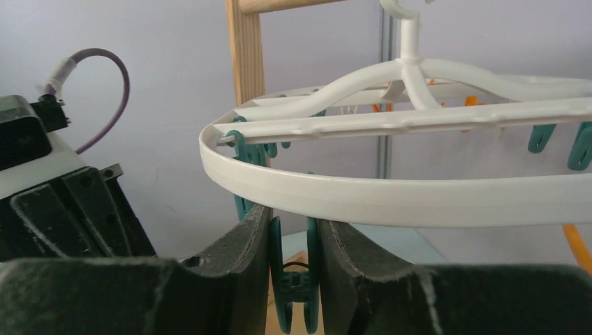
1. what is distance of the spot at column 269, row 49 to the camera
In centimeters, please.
about 69 centimeters
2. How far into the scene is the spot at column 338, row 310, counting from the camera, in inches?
about 3 inches
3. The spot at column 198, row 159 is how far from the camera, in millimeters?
about 754 millimeters
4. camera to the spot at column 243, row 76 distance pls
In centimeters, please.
about 44 centimeters
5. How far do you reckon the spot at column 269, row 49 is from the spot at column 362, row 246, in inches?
about 27 inches
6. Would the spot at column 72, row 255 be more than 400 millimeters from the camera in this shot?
no
